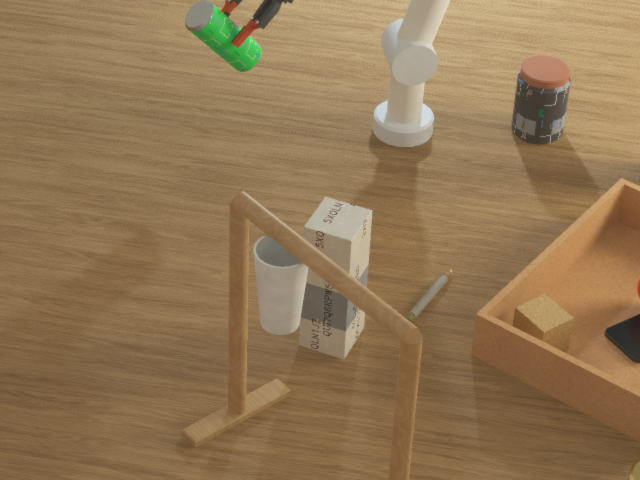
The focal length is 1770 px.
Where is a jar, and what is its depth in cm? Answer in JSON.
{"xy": [541, 100], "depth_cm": 279.8}
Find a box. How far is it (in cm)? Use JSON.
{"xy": [545, 322], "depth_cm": 242.6}
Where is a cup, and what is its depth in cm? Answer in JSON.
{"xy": [278, 286], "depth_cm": 206.7}
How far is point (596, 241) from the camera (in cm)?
266.5
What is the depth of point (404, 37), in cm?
274.0
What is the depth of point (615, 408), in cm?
234.3
